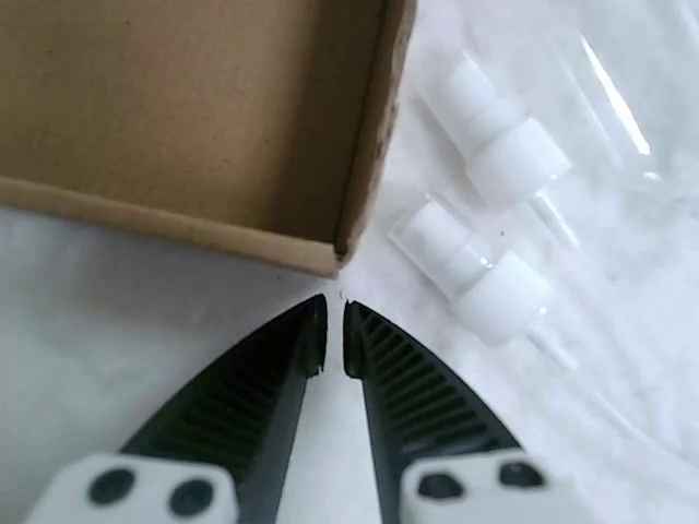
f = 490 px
Input: The spot at pixel (486, 132) is how far from the camera? (Unit: mm) A rough figure will do. Digits only.
Output: 150
Input: What's the depth of the spot at pixel (297, 333) in this frame? (Unit: mm) A rough figure will do. Digits only.
Output: 123
Input: camera to the spot at pixel (547, 186) distance pls
(Unit: mm) A rough figure will do. Digits only.
Output: 165
Input: how far away is the spot at pixel (607, 445) from the camera in this shot
(Unit: mm) A rough figure will do. Digits only.
Output: 164
Input: how far away is the spot at pixel (62, 185) from the camera in this shot
(Unit: mm) A rough figure will do. Digits only.
Output: 146
